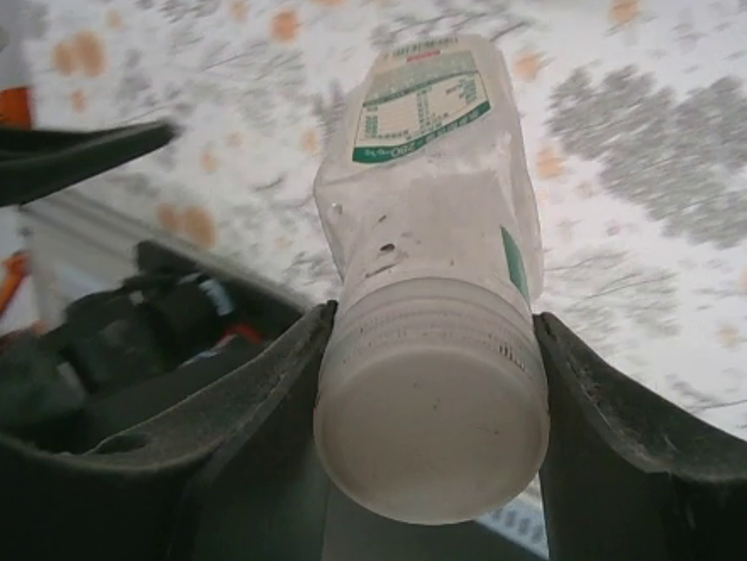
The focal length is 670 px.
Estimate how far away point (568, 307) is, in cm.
42.1
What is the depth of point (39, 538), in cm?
4.3
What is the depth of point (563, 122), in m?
0.38
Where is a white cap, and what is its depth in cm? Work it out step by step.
Position in the image: (431, 424)
Edge pixels: (431, 280), (431, 522)
Size in the image = 522 - 280 = 242 px
Physical size: about 4.6 cm
Distance from the camera = focal length * physical size / size in the image = 670 * 4.6 / 242 = 12.7 cm
